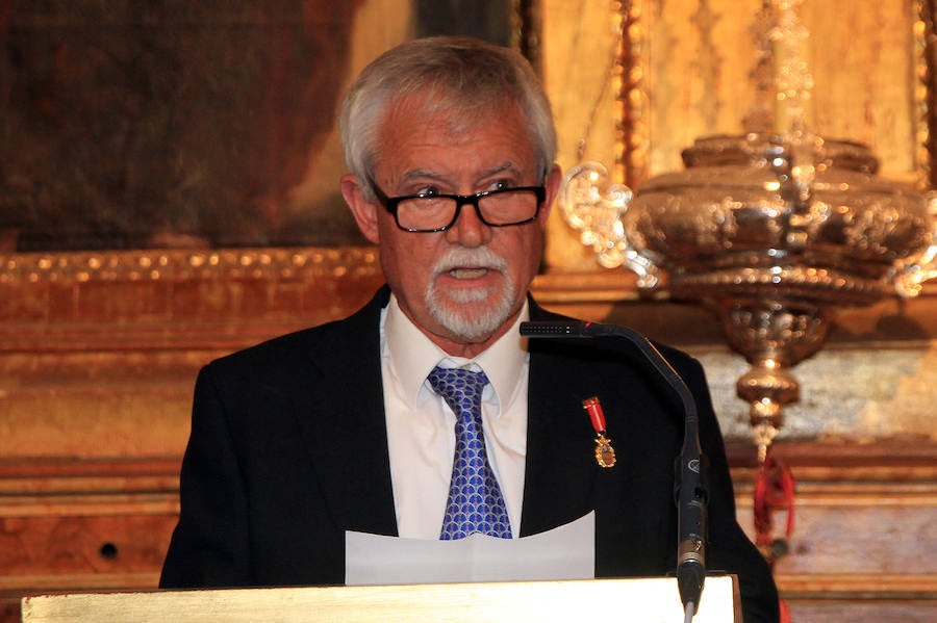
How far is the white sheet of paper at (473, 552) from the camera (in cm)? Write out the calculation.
Opposite edges: (344, 563), (595, 546)
True size across the view ≈ 19.7 cm
Size in pixels = √((595 - 344)² + (563 - 546)²) = 252 px
Focal length ≈ 5440 px
Distance = focal length × true size / size in pixels = 5440 × 19.7 / 252 = 425.3 cm
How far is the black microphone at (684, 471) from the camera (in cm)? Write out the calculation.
Opposite edges: (524, 323), (692, 622)
True size across the view ≈ 26.2 cm
Size in pixels = √((692 - 524)² + (622 - 323)²) = 343 px
Distance = focal length × true size / size in pixels = 5440 × 26.2 / 343 = 415.5 cm
